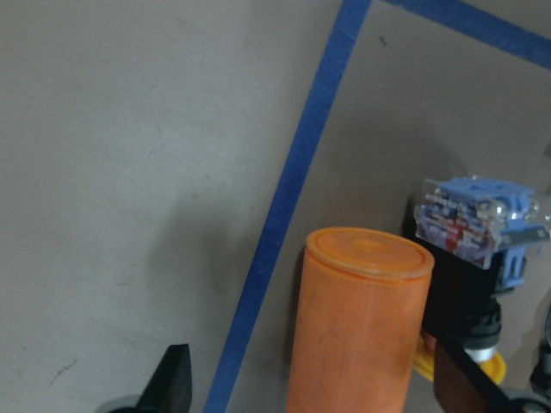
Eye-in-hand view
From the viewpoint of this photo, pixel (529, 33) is 0.154 m away.
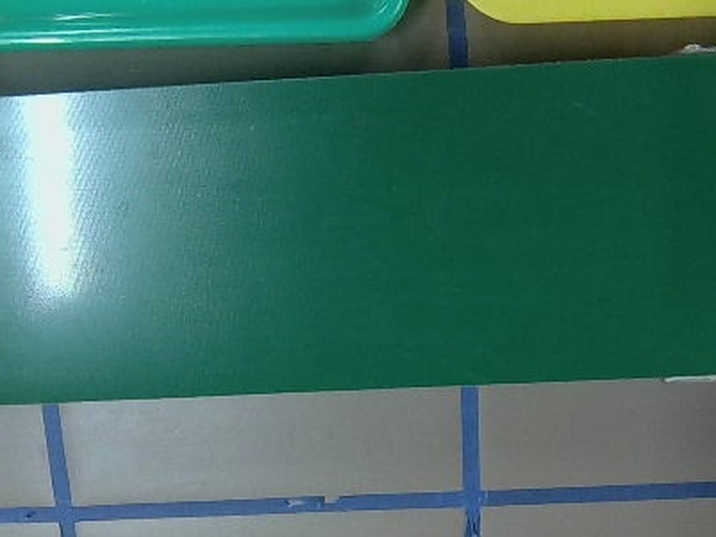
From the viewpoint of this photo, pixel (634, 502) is 0.473 m away.
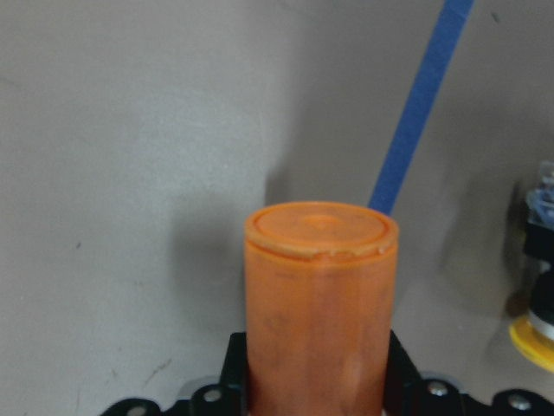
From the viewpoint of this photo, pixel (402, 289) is 0.170 m away.
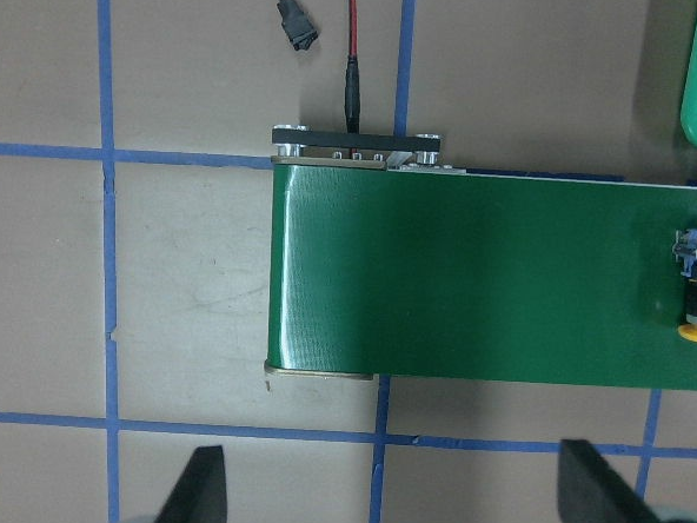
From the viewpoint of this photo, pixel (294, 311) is 0.396 m away.
